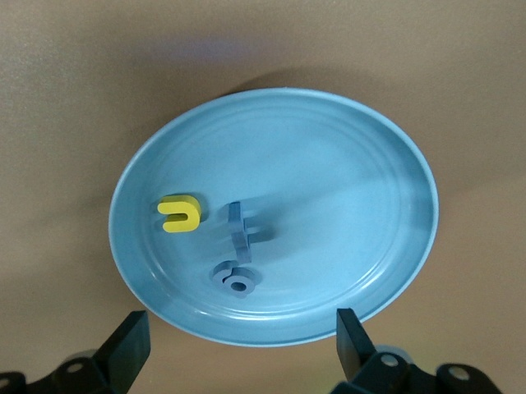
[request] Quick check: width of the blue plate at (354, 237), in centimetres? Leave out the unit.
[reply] 18.9
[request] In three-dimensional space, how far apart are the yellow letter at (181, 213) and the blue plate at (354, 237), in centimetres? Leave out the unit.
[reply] 11.7
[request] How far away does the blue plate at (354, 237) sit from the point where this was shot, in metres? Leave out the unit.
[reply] 0.219
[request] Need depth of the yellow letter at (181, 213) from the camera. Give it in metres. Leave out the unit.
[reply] 0.200
